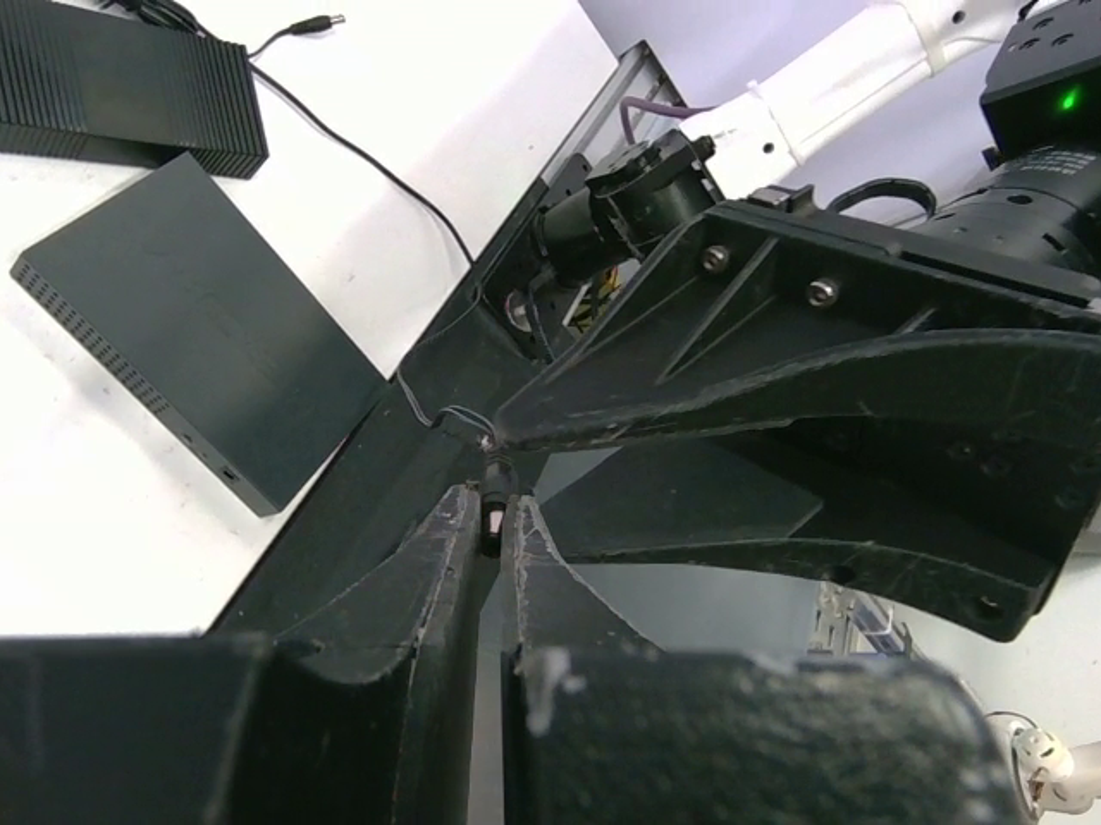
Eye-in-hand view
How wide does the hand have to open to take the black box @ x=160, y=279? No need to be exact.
4 in
